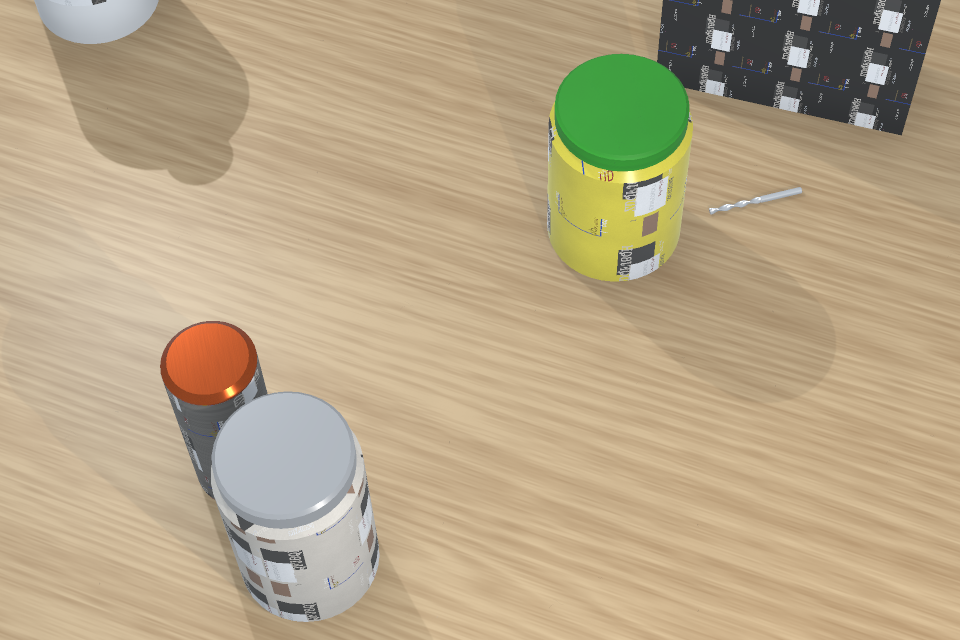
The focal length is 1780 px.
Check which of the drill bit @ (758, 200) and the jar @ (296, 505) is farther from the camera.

the drill bit

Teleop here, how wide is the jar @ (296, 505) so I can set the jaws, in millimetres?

roughly 78 millimeters

